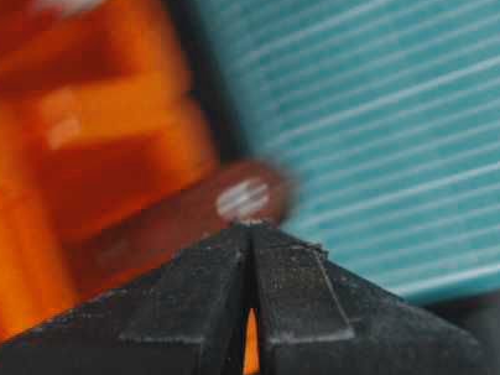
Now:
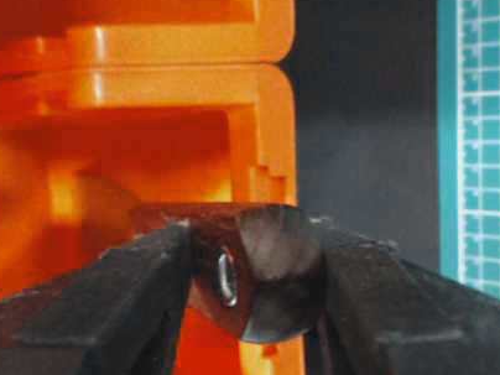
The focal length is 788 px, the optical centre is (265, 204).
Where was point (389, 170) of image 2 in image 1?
hidden
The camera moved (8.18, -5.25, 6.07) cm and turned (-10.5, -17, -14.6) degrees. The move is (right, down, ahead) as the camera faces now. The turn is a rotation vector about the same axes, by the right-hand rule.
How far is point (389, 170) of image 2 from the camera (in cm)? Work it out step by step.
In image 1: hidden, so can't triangulate
Estimated depth ≈ 37.7 cm
